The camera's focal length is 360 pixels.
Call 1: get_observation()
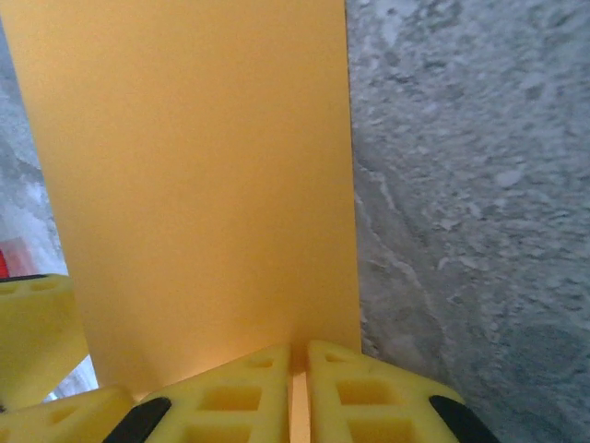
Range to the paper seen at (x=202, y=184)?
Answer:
9.4 cm
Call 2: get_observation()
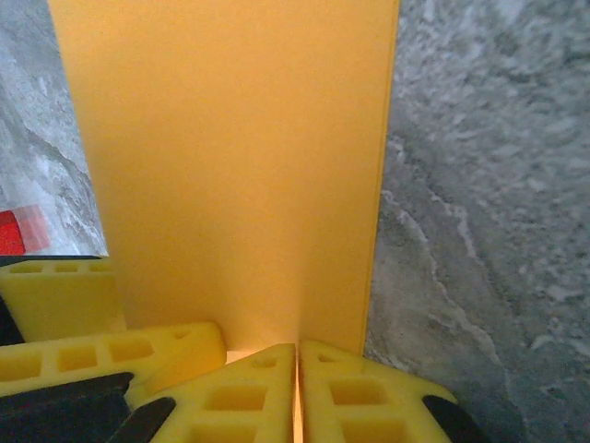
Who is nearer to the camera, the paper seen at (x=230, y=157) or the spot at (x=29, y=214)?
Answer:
the paper seen at (x=230, y=157)
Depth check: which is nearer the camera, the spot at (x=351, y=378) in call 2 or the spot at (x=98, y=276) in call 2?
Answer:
the spot at (x=351, y=378) in call 2
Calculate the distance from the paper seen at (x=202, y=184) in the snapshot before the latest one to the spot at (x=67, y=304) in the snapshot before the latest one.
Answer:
9.4 cm
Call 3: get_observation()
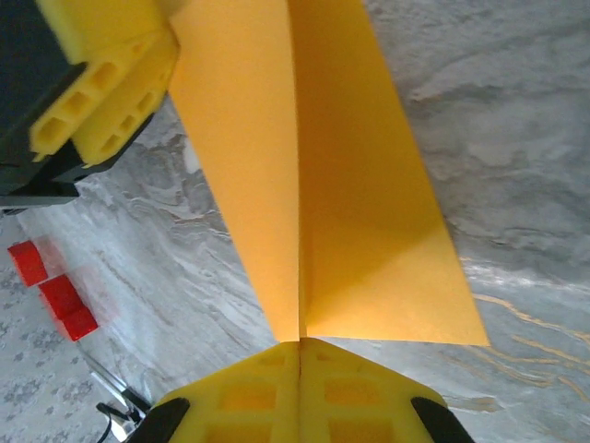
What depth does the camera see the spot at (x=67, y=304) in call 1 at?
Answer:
14.3 cm
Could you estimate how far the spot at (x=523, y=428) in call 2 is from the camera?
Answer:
5.7 cm
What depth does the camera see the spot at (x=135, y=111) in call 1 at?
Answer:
9.6 cm
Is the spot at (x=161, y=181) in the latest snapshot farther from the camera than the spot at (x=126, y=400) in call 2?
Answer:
yep
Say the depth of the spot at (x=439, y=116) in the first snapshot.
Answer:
6.5 cm
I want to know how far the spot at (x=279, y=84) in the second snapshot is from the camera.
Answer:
6.6 cm
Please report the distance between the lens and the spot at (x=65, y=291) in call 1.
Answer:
14.2 cm
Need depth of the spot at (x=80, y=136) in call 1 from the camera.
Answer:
10.4 cm
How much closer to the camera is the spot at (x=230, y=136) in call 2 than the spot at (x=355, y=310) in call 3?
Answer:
6.0 cm
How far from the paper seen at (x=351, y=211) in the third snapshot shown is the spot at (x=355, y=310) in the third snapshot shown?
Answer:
4.1 cm
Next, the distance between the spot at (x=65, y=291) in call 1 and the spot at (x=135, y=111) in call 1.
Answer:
8.9 cm
